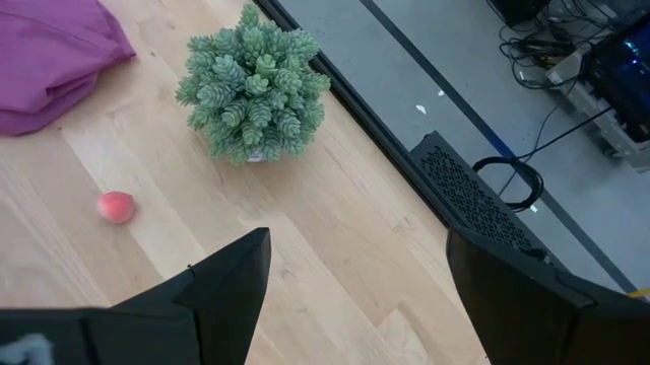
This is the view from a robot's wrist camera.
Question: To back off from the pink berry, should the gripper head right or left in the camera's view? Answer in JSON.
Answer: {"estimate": "right"}

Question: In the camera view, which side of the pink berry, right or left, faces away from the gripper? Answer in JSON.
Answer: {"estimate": "left"}

